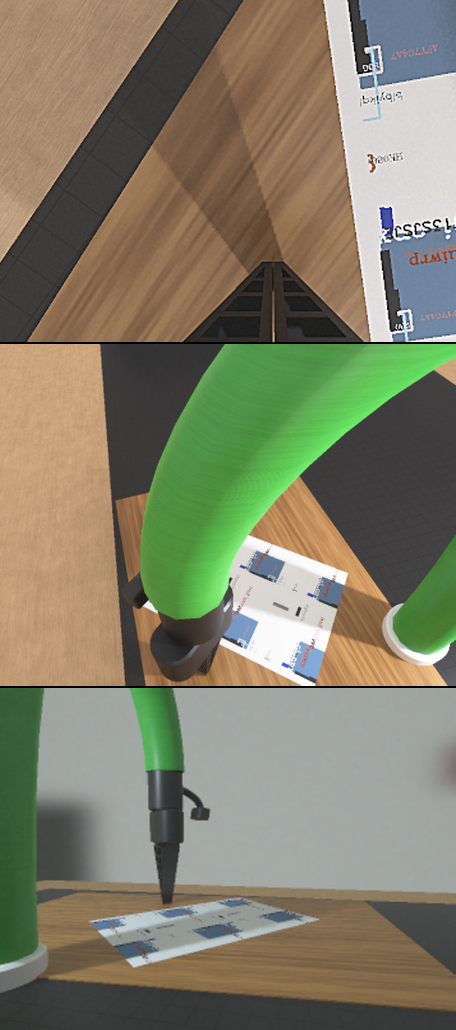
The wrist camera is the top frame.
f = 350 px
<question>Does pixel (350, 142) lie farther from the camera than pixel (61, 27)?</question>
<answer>no</answer>
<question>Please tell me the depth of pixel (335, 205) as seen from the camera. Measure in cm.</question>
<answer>15.8 cm</answer>
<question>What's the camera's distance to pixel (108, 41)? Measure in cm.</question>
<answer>90.9 cm</answer>
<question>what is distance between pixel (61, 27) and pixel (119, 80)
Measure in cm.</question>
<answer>18.1 cm</answer>
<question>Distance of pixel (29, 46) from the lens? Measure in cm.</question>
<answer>93.8 cm</answer>
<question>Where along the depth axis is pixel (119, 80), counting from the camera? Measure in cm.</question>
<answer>91.5 cm</answer>
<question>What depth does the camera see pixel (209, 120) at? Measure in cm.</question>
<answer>16.2 cm</answer>
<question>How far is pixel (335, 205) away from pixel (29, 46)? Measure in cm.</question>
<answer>99.3 cm</answer>
